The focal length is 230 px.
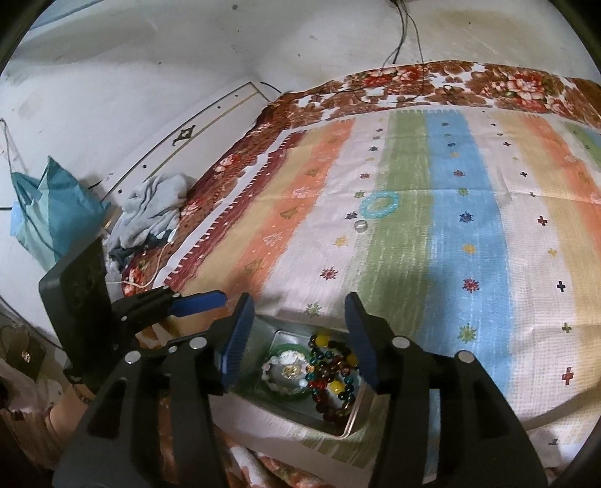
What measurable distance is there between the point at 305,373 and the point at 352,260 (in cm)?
16.7

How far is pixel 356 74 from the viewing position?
34.87 inches

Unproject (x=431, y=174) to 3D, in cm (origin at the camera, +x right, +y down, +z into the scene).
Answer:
(24.4, -12.7, 36.6)

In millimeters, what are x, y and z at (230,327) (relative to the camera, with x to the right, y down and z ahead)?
(-29, 35, 89)

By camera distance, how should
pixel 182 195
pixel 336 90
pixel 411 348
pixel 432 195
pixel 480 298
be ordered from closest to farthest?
pixel 411 348
pixel 480 298
pixel 432 195
pixel 182 195
pixel 336 90

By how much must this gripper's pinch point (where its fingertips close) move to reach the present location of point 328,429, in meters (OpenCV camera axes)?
(0.023, 0.125, 0.021)

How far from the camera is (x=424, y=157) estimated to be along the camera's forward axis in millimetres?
407

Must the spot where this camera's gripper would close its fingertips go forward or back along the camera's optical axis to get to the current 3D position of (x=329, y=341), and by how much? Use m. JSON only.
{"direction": "forward", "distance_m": 0.102}

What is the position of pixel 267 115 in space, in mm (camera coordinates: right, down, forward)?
(-168, -653, 1042)

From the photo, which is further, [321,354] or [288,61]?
[288,61]

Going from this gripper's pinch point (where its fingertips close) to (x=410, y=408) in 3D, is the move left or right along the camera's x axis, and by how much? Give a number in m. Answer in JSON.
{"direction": "right", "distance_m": 0.030}

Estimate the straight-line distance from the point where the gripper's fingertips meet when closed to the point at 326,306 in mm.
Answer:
166

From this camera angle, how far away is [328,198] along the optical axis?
441mm

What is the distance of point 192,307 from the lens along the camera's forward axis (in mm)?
194

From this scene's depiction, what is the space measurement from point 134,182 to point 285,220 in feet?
2.378

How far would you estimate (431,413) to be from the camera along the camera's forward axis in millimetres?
146

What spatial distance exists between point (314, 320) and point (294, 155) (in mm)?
509

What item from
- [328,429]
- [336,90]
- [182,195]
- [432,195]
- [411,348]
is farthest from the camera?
[336,90]

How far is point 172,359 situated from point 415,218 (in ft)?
1.137

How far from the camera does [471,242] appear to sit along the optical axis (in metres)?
0.249

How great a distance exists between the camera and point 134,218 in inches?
23.49

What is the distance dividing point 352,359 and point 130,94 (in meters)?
1.201

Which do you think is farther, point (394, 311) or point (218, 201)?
point (218, 201)

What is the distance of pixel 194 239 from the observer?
1.763ft

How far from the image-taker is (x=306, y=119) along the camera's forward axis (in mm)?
841

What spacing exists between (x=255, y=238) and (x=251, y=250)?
1.30 inches

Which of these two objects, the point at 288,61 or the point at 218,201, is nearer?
the point at 218,201
